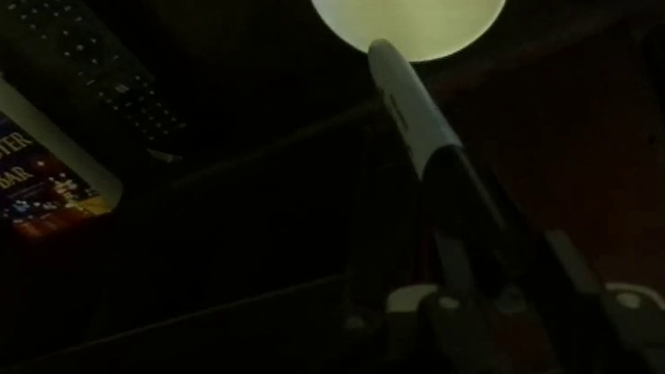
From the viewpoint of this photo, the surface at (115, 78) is 458 mm away.
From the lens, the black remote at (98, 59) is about 448 mm away.
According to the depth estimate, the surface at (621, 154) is 342 mm from the camera.
